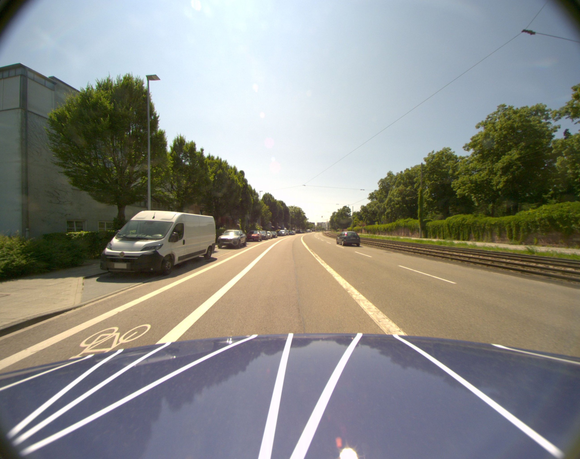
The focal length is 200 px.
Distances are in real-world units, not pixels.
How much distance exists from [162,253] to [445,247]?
18.2 metres

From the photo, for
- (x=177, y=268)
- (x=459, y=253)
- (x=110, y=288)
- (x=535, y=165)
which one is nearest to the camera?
(x=110, y=288)

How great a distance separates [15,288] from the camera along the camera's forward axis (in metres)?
5.77

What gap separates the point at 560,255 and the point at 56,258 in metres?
22.8

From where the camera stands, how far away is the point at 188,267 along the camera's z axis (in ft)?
32.1

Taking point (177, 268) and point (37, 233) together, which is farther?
point (37, 233)

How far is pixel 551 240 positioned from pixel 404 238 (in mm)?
11870

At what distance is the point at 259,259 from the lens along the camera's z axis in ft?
38.3

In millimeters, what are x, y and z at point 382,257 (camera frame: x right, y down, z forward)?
(4896, 1373, 10928)

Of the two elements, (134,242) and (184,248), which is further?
(184,248)

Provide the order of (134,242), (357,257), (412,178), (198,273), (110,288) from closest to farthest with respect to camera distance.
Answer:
(110,288)
(134,242)
(198,273)
(357,257)
(412,178)

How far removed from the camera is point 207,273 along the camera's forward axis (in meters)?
8.39

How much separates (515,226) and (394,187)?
37884 mm

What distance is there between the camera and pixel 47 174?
12791 millimetres

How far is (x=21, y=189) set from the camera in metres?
11.7

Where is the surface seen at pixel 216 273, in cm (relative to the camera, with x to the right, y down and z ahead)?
(-305, 169, 831)

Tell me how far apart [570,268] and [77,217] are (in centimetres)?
2708

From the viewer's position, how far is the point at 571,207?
46.3 feet

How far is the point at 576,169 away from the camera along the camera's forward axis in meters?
17.3

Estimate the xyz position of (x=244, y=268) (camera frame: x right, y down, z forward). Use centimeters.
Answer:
(-207, 165, 908)

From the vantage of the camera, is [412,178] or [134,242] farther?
[412,178]

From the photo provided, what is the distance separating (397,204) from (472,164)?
24.6 metres

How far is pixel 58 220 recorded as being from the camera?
1332cm
